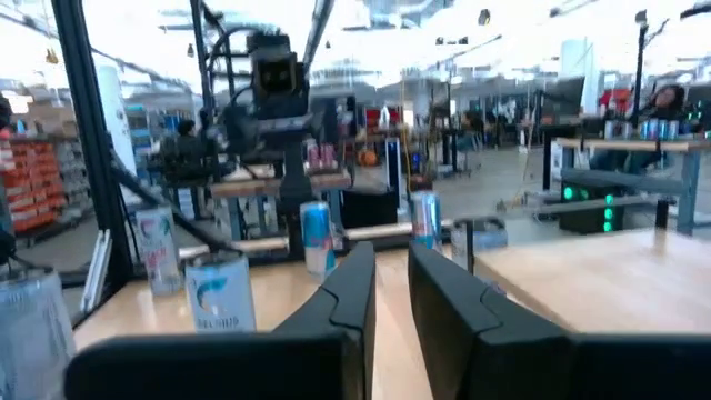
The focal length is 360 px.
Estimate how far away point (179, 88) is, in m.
4.470
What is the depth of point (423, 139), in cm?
535.0
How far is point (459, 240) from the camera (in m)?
0.369
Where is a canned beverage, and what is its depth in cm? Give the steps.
Location: (218, 283)
Edge pixels: (188, 296), (250, 289)
Apparent size = sqrt((250 - 188)**2 + (296 - 289)**2) = 62 px
Actual size ~ 5.3 cm
Depth = focal length * actual size / apparent size = 360 * 5.3 / 62 = 30.8 cm
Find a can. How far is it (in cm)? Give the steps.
Location: (317, 237)
Edge pixels: (304, 242), (331, 239)
Apparent size = sqrt((331 - 304)**2 + (242 - 239)**2) = 27 px
Actual size ~ 4.8 cm
Depth = focal length * actual size / apparent size = 360 * 4.8 / 27 = 64.0 cm
